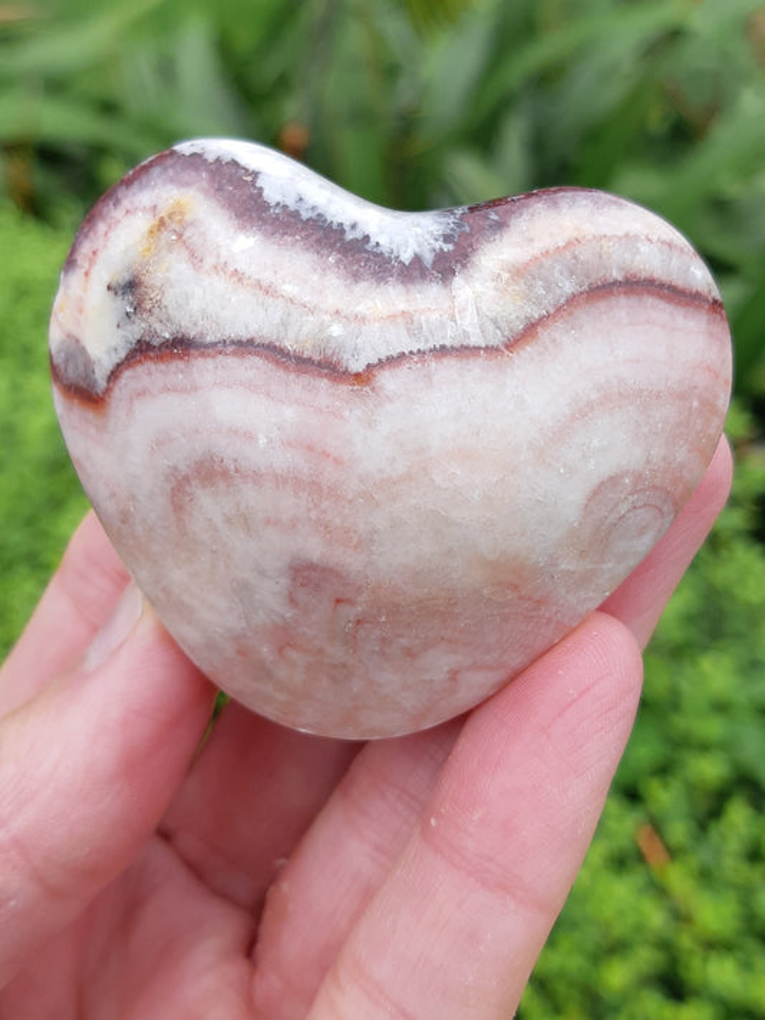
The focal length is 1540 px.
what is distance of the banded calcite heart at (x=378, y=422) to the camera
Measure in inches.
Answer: roughly 6.2 in
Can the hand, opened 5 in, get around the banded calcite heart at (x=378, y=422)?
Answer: yes
